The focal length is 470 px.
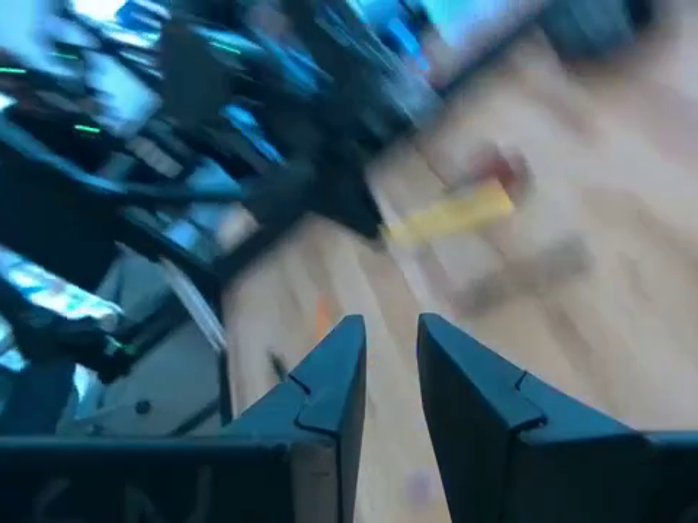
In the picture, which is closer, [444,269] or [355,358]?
[355,358]

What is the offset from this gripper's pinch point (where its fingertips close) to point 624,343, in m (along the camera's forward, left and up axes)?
(0.251, -0.201, -0.045)

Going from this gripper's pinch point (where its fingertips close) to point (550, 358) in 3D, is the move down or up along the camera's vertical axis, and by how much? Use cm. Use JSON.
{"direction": "down", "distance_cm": 6.2}

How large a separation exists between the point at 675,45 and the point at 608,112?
0.311 feet

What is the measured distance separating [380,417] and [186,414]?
5.924ft

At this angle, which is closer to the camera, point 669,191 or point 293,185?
point 293,185

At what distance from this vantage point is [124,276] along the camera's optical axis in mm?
3315

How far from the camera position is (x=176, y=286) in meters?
0.69

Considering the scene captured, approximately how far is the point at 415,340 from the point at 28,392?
2303 mm

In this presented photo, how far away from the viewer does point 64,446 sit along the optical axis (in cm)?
3.4

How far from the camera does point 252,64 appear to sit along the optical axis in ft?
1.15

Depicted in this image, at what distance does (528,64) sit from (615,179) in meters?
0.24

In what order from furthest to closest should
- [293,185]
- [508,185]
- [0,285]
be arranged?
[0,285], [508,185], [293,185]

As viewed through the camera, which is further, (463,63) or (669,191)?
(463,63)

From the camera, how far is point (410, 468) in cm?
41.2

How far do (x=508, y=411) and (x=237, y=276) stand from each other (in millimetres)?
716

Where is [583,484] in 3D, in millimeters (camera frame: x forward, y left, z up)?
(46, -23, -22)

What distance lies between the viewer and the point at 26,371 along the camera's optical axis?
2.26 m

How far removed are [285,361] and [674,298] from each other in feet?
1.34

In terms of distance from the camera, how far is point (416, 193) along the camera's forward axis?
23.74 inches

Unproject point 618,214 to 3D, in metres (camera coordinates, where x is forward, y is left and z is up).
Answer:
(0.419, -0.242, 0.042)

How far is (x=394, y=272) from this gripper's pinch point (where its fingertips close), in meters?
0.45

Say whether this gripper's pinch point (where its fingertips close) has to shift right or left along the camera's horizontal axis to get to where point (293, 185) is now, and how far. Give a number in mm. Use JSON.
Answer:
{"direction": "left", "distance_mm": 53}

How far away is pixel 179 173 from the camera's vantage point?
179.8 centimetres

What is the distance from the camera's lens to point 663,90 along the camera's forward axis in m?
0.46

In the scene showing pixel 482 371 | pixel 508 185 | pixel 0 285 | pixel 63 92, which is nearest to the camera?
pixel 482 371

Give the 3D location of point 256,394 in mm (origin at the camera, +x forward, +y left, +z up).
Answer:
(584, 113, -163)
